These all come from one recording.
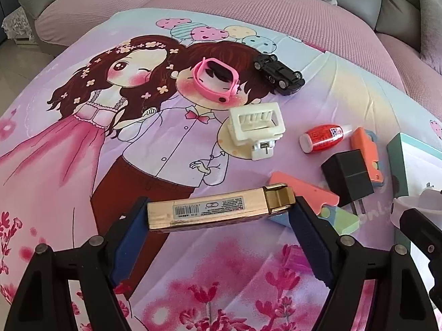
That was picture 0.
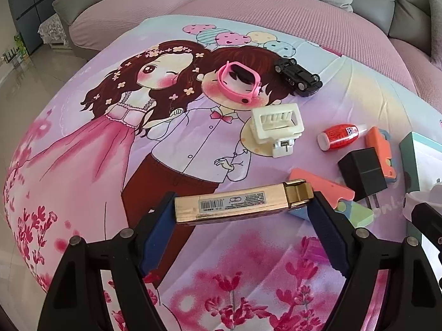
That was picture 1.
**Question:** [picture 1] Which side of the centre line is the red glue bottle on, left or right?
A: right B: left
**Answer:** A

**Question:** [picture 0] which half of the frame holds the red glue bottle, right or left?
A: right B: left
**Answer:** A

